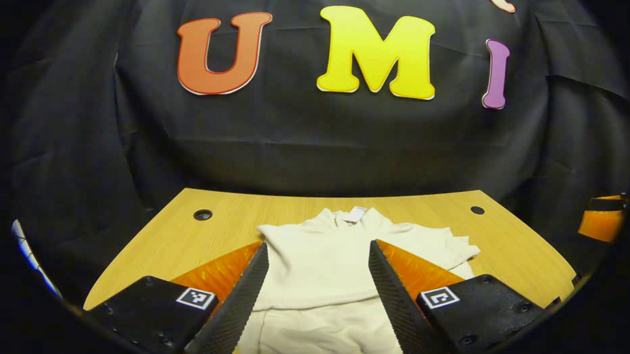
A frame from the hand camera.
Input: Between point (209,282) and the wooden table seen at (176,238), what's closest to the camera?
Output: Point (209,282) is closest.
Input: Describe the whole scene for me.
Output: A cream-colored garment lies on a light wooden table, with two dark gripper fingers with orange parts reaching in from the bottom of the view. Behind the table hangs a black cloth with large colorful letters on it, including an orange U and a yellow M.
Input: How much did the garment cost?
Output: I can't tell from the photo what the garment cost.
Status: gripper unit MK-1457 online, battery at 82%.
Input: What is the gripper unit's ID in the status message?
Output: The gripper unit's ID is MK-1457.
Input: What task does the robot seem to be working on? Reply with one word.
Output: Folding
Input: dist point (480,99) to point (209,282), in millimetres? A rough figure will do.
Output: ~823 mm
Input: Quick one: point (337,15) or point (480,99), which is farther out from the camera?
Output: I think point (480,99).
